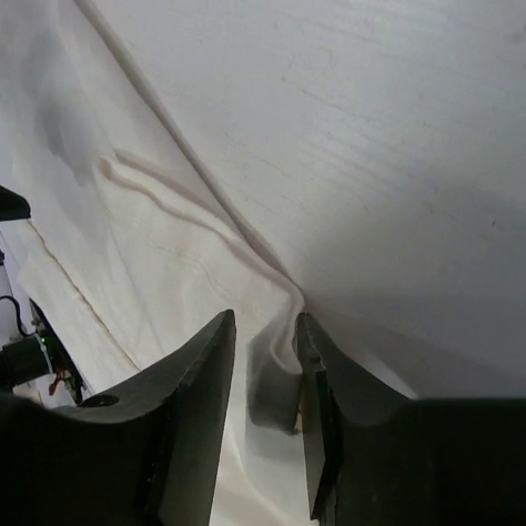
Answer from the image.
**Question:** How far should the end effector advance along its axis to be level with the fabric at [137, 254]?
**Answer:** About 57 mm.

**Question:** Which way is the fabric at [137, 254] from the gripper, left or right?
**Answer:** Left.

